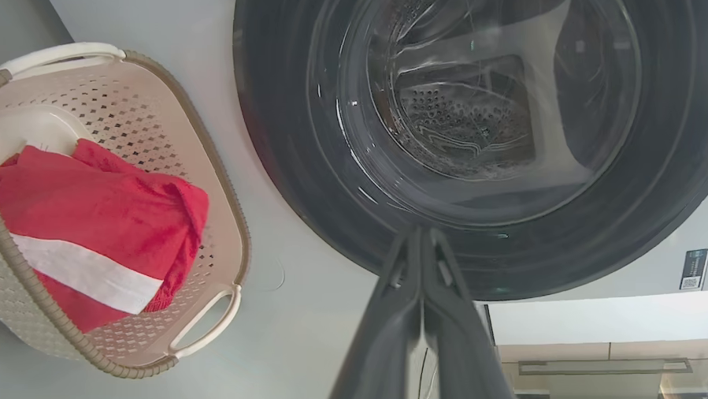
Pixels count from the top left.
**Question:** What is the depth value of point x=408, y=177?
**Answer:** Estimated at 44.4 centimeters.

**Question:** I need to know if point x=336, y=182 is closer than 20 centimeters to the camera. (yes/no)
**Answer:** No

**Question:** Depth to point x=453, y=203, please.
**Answer:** 42.7 centimeters or so.

**Question:** How far is point x=253, y=190 from me, looking through this camera?
**Answer:** I'd say 47.8 centimeters.

**Question:** How far does point x=361, y=180 sit from point x=149, y=366?
**Answer:** Around 25.0 centimeters.

**Question:** Which is closest to the camera between point x=361, y=180 and point x=149, y=366?
**Answer:** Point x=149, y=366 is closer to the camera.

**Question:** Estimate how far from the lens point x=142, y=356 is.
**Answer:** About 38.2 centimeters from the camera.

**Question:** How much distance lies between point x=453, y=203 and point x=142, y=356, point to point?
**Answer:** Best guess: 32.7 centimeters.

